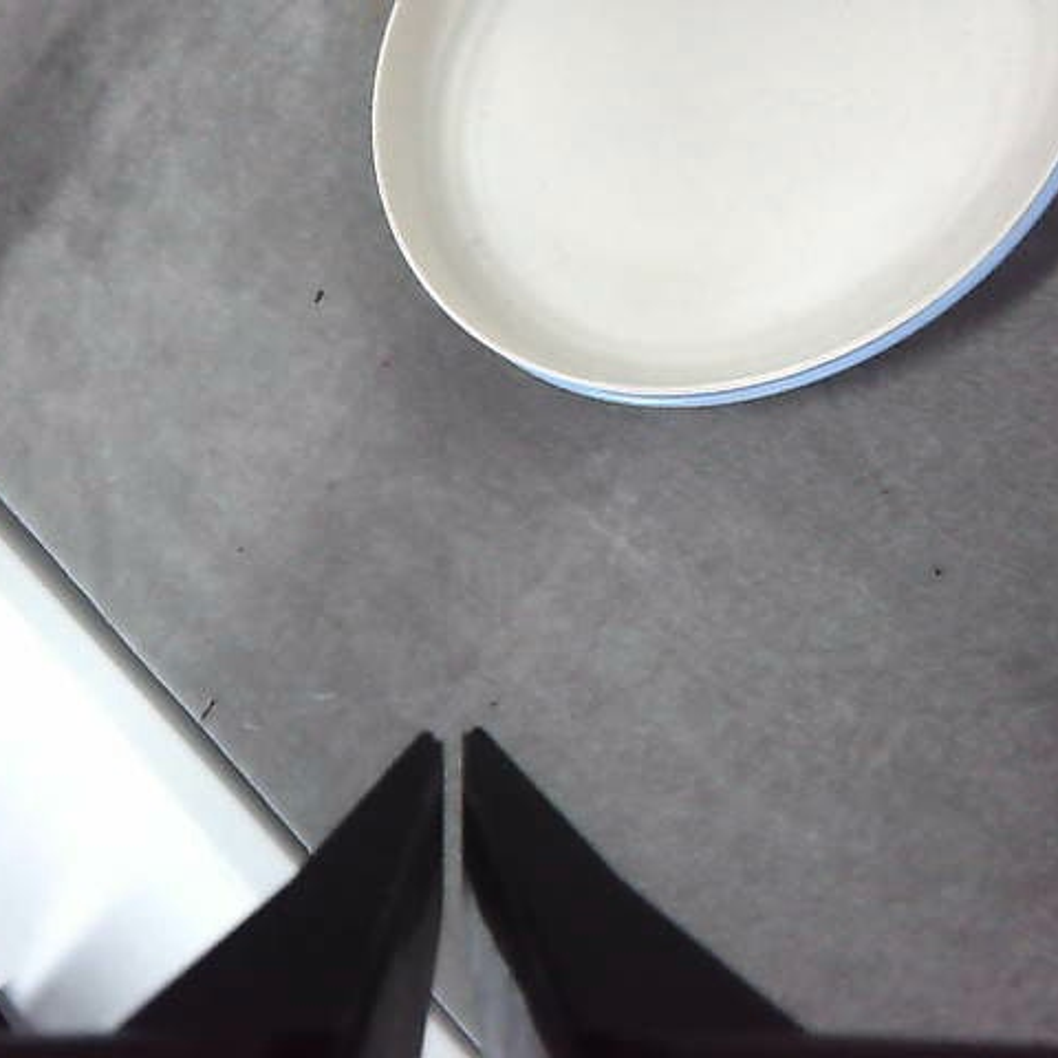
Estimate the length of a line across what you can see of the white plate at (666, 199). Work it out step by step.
Actual size ~ 18.9 cm
Edge pixels: (384, 202), (1045, 202)
Size in the image = 1045 - 384 = 661 px
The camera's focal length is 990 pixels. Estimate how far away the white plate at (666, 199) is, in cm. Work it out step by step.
Depth = focal length * actual size / size in the image = 990 * 18.9 / 661 = 28.3 cm
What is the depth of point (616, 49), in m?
0.32
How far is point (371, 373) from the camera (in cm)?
35.5
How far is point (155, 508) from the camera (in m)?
0.39
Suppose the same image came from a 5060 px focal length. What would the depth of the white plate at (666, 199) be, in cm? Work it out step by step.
Depth = focal length * actual size / size in the image = 5060 * 18.9 / 661 = 144.7 cm
